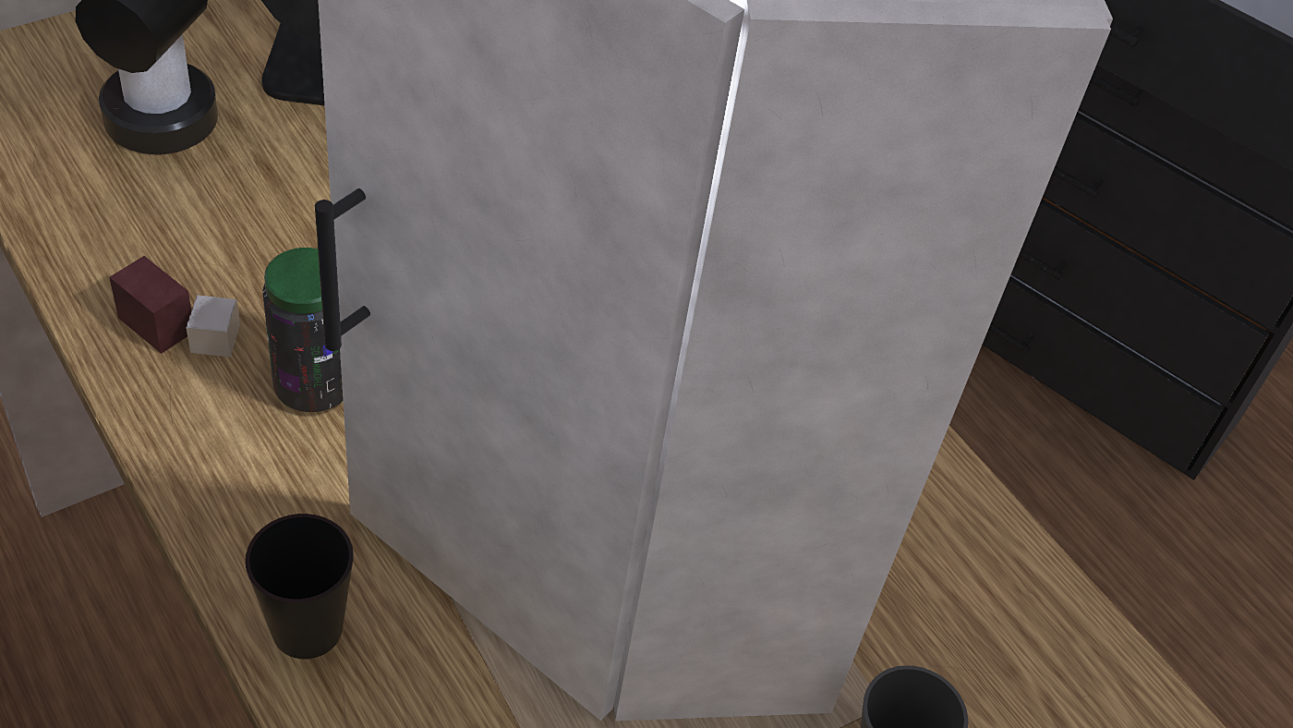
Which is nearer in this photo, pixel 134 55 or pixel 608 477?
pixel 608 477

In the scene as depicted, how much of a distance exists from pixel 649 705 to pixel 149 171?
0.72 metres

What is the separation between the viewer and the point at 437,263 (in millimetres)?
955

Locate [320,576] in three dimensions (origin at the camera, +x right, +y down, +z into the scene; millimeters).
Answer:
(-245, 160, 1188)

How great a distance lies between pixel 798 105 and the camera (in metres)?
0.72

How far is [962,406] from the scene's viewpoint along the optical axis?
245.7 cm

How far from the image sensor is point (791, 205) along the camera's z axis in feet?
2.54

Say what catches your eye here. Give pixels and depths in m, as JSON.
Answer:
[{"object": "cup", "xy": [301, 572], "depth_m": 1.185}]

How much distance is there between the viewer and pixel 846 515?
989 mm

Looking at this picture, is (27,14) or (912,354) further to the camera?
(27,14)

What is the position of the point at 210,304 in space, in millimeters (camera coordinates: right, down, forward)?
(-372, -51, 1347)

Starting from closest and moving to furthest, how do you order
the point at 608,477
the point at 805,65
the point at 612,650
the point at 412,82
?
the point at 805,65 < the point at 412,82 < the point at 608,477 < the point at 612,650

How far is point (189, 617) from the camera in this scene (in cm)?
207.6

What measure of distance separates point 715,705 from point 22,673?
119.1 centimetres

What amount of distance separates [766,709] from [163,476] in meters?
0.52

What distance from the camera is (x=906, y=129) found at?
0.74 metres

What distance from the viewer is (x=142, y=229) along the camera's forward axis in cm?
144.2

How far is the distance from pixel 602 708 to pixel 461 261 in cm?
38.6
